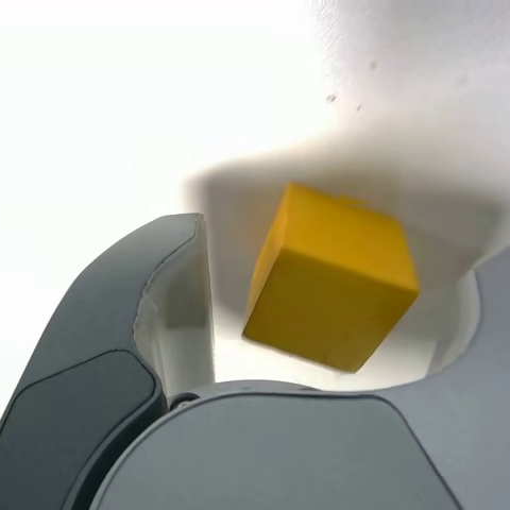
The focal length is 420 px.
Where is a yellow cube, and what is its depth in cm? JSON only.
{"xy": [335, 282], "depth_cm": 11.7}
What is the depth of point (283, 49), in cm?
12.1
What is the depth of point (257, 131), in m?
0.137
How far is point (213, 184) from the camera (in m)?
0.153
